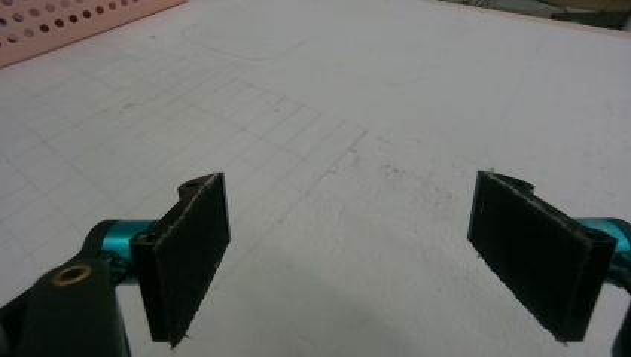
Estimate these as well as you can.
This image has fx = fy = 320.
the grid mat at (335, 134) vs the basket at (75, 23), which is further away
basket
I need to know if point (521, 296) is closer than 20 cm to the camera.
yes
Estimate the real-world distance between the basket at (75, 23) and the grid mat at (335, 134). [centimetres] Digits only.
34.3
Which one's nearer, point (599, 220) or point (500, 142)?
point (599, 220)
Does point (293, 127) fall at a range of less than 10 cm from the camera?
no
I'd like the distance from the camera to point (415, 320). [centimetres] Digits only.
14.0
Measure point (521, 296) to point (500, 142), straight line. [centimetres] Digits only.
16.4
